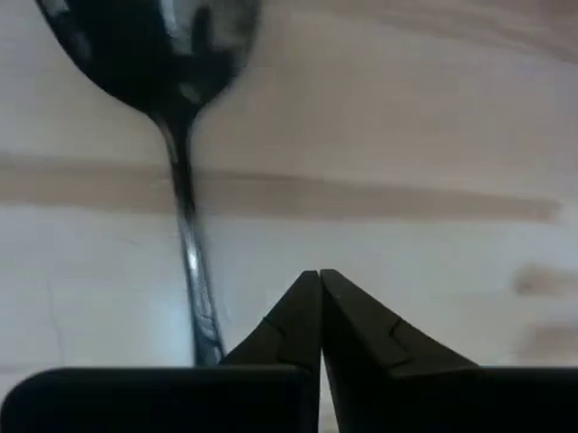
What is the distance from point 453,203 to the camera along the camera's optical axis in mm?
137

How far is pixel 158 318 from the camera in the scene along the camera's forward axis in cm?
14.2

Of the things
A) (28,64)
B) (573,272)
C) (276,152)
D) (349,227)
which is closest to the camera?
(28,64)

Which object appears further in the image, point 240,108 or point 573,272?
point 573,272

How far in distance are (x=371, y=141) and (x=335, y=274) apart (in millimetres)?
43

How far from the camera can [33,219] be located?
4.45 inches

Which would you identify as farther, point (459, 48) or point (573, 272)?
point (573, 272)

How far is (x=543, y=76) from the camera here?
0.116 meters

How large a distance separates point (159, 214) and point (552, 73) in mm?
125

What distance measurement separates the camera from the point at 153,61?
0.311 ft

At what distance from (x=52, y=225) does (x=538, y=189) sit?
6.42 inches

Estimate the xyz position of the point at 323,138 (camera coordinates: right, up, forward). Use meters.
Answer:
(0.010, 0.023, 0.115)

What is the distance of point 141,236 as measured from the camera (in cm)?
12.2

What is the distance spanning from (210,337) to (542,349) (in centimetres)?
17.2

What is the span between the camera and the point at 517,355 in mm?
200

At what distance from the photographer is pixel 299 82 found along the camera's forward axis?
0.105m

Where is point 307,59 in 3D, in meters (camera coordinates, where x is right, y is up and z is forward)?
(0.005, 0.041, 0.102)
